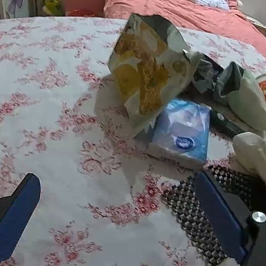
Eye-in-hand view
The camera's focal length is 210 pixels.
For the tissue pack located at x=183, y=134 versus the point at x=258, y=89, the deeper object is the point at x=258, y=89.
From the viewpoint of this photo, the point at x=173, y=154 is 181 millimetres away.
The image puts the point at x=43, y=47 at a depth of 300 millimetres.
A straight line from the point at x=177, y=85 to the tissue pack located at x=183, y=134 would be 46 millimetres long.
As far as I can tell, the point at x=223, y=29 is 1415 millimetres from the camera.
